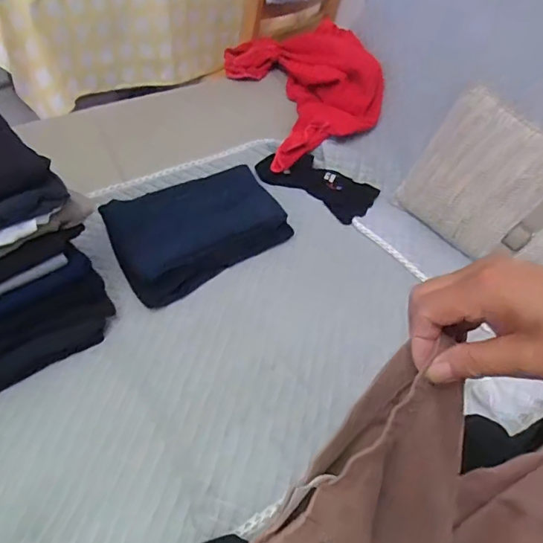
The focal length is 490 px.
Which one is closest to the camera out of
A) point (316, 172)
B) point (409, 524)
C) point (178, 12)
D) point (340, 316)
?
point (409, 524)

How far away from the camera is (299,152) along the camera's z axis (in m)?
1.267

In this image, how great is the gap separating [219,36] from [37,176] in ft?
4.117

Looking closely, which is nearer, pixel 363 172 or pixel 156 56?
pixel 363 172

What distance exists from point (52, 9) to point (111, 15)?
0.531 feet

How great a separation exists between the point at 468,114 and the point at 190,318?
2.457 ft

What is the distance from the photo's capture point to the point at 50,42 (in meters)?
1.372

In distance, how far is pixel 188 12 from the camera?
158.1cm

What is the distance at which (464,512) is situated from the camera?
0.554 m

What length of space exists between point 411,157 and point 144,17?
91.7 cm

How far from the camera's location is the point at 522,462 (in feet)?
1.860

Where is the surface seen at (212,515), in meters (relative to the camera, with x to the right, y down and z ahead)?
(-0.080, 0.328, 0.660)

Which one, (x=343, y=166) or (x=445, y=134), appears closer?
(x=445, y=134)

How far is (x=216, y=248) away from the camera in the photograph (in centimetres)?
103.8

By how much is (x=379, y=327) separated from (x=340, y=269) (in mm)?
160

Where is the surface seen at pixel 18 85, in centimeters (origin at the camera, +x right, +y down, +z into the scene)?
(-73.3, -53.9, 141.9)

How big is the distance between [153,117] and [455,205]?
80.1 cm

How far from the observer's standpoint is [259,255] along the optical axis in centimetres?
104.9

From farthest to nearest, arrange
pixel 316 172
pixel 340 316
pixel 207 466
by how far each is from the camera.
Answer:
pixel 316 172
pixel 340 316
pixel 207 466

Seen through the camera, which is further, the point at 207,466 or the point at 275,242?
the point at 275,242

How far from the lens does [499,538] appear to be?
54.2 cm

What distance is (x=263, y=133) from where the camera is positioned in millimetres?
1397

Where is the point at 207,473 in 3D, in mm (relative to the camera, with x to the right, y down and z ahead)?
(-91, 286, 696)
